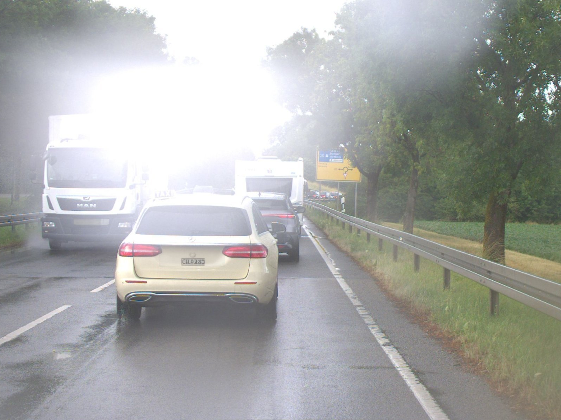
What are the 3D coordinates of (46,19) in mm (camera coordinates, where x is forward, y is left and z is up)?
(52778, 10255, 8333)

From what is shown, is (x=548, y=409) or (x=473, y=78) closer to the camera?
(x=548, y=409)

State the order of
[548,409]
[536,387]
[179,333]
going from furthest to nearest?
[179,333] → [536,387] → [548,409]

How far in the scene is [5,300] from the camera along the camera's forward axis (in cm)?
1654

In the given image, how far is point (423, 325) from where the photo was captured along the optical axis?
13.6 m

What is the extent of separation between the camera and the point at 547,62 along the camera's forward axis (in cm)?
2581

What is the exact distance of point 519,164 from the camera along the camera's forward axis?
2747 centimetres

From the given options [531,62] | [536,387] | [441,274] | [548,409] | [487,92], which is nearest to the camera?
[548,409]

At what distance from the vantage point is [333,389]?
9327 millimetres

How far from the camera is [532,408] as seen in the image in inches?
330

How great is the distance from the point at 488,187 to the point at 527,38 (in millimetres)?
3482

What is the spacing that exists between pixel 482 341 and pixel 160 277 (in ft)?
11.7

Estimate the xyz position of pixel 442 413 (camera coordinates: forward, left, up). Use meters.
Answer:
(8.32, -1.12, -1.40)

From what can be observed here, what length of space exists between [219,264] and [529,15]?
16366 millimetres

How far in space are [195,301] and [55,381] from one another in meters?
3.23

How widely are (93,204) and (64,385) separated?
69.7ft

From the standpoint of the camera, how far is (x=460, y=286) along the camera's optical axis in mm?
17642

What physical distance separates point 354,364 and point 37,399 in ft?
9.84

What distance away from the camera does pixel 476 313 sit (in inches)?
537

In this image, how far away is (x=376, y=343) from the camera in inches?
472

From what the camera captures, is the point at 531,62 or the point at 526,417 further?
the point at 531,62

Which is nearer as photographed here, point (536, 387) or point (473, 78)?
point (536, 387)

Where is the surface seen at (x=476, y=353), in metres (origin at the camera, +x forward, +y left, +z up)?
(10.86, -1.77, -1.29)
